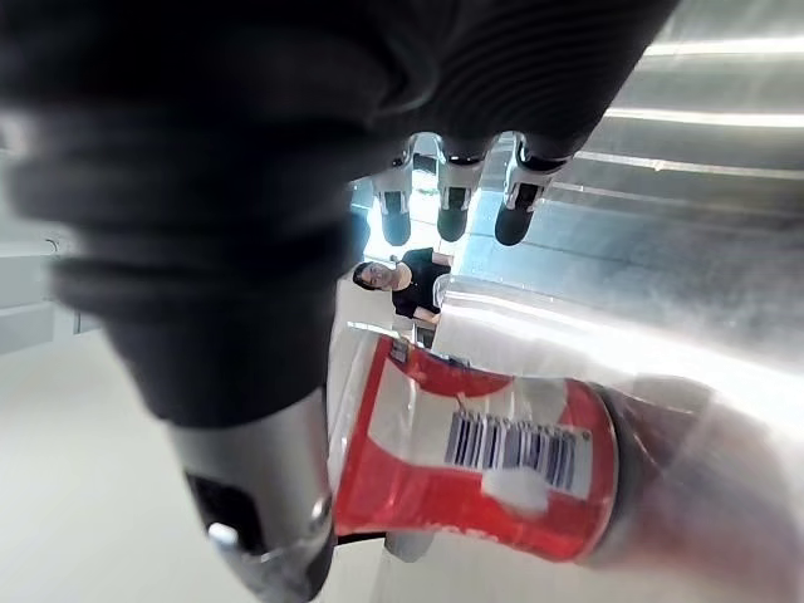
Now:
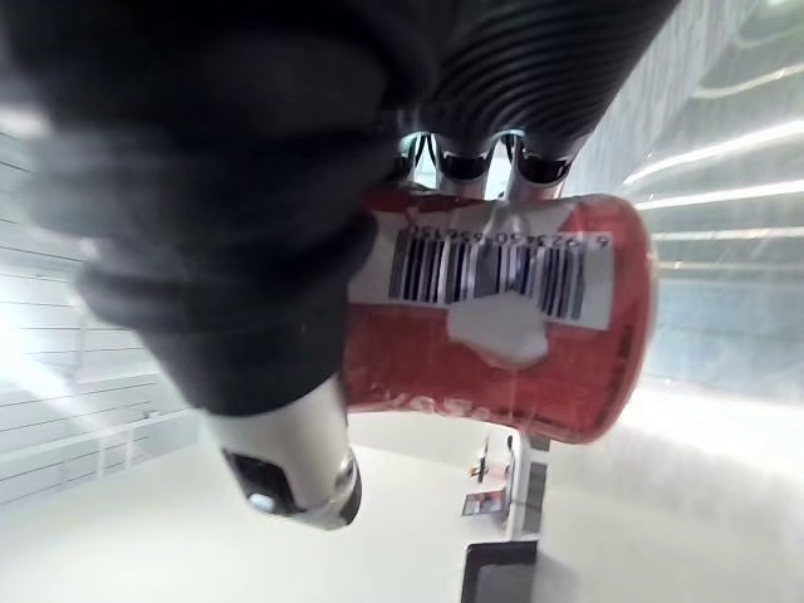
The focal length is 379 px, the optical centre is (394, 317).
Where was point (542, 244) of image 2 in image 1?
moved
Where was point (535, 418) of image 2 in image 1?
moved
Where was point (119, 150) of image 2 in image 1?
on the gripper
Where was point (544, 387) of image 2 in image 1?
moved
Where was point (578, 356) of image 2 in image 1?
moved
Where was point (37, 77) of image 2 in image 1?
on the gripper
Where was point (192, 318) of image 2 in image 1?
on the gripper
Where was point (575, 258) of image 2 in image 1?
moved
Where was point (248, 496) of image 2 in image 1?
on the gripper
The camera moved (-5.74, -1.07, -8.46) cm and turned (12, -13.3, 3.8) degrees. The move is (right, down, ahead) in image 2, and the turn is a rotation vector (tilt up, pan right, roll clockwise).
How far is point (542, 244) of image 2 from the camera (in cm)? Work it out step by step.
Same point in image 1: it moved, so can't triangulate
Estimated depth ≈ 8.9 cm
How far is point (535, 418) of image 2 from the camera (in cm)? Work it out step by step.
Same point in image 1: it moved, so can't triangulate
Estimated depth ≈ 9.2 cm
